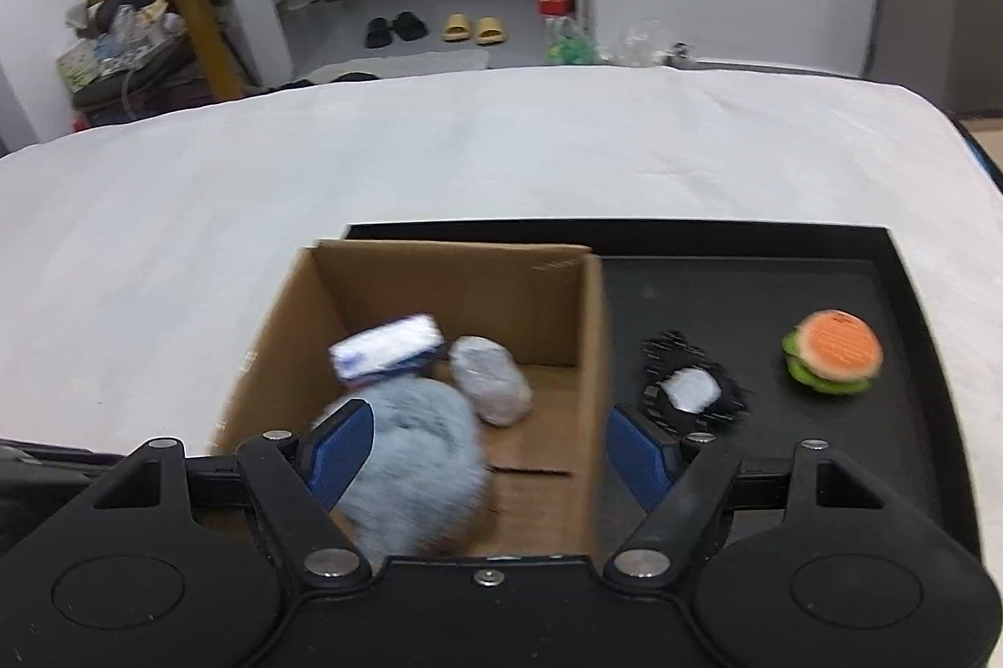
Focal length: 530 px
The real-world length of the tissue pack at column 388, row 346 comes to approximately 2.1 inches.
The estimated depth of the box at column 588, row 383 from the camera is 7.7 inches.
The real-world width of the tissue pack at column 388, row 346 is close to 1.0 inches.
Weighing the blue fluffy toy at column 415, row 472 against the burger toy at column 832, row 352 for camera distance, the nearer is the blue fluffy toy.
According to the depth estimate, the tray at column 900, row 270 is 11.3 inches from the camera.
